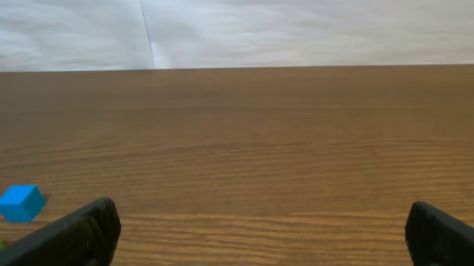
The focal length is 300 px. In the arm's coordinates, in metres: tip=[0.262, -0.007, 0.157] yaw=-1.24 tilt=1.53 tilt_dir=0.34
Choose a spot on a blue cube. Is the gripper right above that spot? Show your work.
Blue cube: pixel (19, 203)
Spot straight below the gripper: below the image
Offset right in the image ≈ -0.249 m
Offset up in the image ≈ 0.141 m
Image right, in the arm's axes = (cos(yaw), sin(yaw)) = (cos(-1.24), sin(-1.24)) = (0.325, -0.946)
Image up, in the arm's axes = (-sin(yaw), cos(yaw)) = (0.946, 0.325)
Move = offset right · image right + offset up · image up = -0.249 · (0.325, -0.946) + 0.141 · (0.946, 0.325) = (0.052, 0.281) m
Goal = tip + move = (0.262, -0.007) + (0.052, 0.281) = (0.314, 0.274) m
Distance to move = √(0.052² + 0.281²) = 0.286 m
Lined up (within 0.02 m)? 0.286 ≥ 0.02, so no
